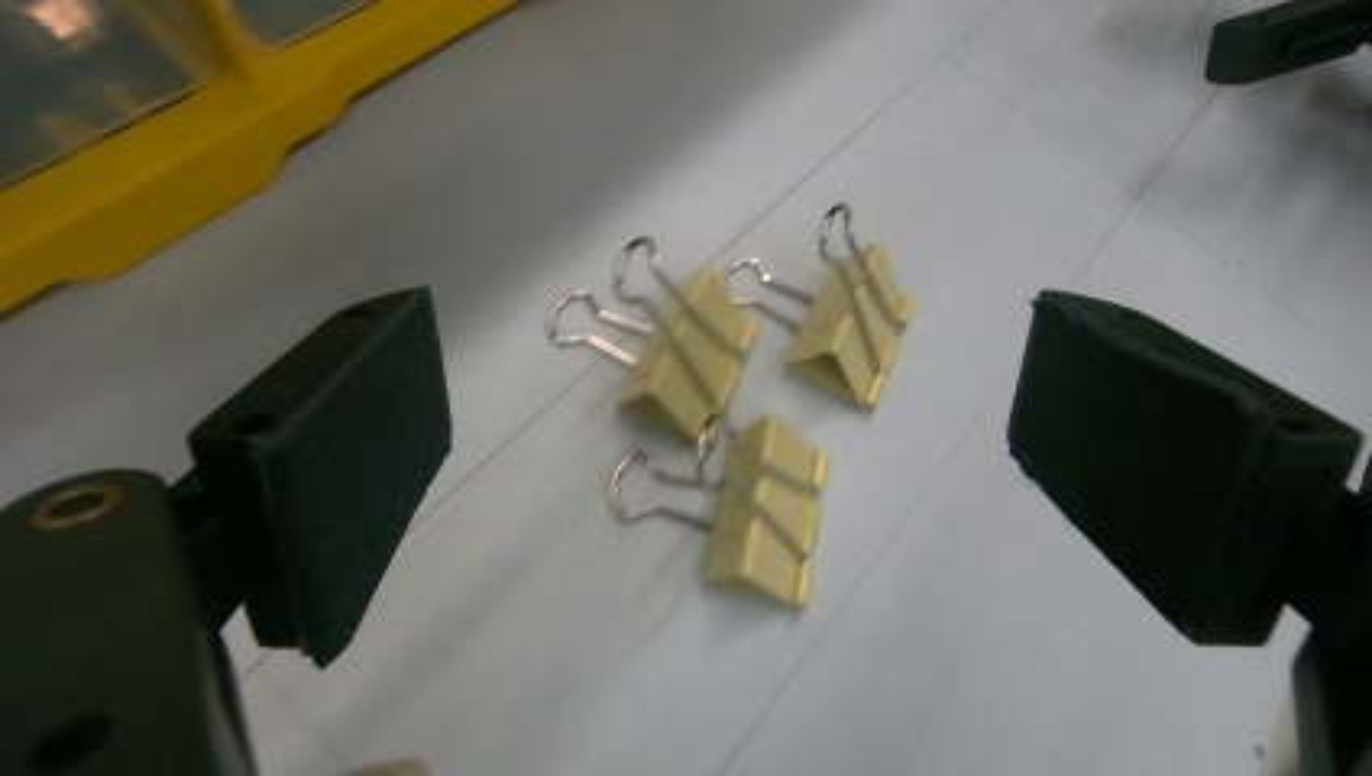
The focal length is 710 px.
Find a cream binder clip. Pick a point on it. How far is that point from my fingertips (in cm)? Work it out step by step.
Where the fingertips would meet: at (716, 357), depth ≈ 10.8 cm
Cream binder clip: at (846, 347), depth ≈ 19.1 cm
Ahead = object depth − fingertip depth = 19.1 − 10.8 = 8.3 cm
Right of the fingertips ≈ 3.9 cm
Down from the fingertips ≈ -0.6 cm
Straight-line distance = √(ahead² + right² + down²) = √(8.3² + 3.9² + (-0.6)²) = 9.2 cm
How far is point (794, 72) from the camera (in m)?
0.257
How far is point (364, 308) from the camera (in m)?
0.092
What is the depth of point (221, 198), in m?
0.189
